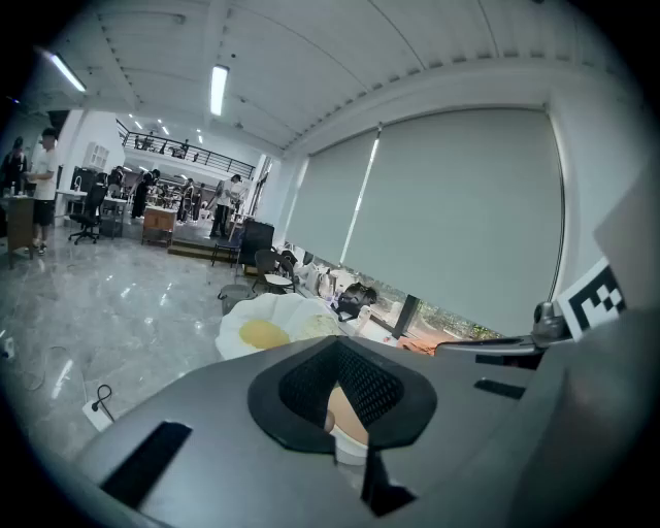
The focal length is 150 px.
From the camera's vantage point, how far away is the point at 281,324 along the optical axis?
3.970 feet

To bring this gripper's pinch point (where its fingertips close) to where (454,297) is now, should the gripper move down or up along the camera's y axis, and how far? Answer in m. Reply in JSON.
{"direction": "down", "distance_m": 0.173}

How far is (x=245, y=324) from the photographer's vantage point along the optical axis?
1.05 m

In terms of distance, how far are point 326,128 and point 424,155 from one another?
1.64m

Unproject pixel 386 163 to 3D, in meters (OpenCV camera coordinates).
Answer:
(0.549, -1.030, 1.399)

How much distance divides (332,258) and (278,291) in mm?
1086

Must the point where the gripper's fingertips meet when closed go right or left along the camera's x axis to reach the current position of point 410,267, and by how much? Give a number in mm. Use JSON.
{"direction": "right", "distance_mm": 594}

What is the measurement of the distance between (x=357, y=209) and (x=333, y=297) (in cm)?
97.2

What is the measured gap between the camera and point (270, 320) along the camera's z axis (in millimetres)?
1228

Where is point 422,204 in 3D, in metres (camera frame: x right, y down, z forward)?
(0.713, -0.469, 1.102)

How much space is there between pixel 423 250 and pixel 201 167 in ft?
21.97

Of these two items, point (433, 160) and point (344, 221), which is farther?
point (344, 221)

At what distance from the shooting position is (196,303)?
4.286 ft

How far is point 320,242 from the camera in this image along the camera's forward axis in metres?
2.04

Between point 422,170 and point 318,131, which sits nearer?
point 422,170

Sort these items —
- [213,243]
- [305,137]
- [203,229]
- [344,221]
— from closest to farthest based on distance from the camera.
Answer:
[344,221] → [305,137] → [213,243] → [203,229]

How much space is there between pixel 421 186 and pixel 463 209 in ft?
1.33

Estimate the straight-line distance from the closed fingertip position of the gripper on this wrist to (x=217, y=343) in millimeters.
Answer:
1132

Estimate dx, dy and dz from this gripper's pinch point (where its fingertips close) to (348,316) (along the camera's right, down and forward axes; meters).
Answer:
(0.130, 0.424, 1.253)

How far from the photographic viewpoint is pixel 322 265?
8.417 feet

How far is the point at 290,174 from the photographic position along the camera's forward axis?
2812 mm

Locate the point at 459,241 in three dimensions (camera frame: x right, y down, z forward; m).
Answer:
(0.857, -0.146, 0.882)

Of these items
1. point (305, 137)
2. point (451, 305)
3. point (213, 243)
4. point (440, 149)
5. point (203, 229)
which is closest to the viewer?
point (451, 305)

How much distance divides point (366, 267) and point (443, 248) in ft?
2.25

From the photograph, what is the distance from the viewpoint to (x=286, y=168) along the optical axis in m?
3.07

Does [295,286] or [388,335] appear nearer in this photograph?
[388,335]

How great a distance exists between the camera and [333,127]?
1855 mm
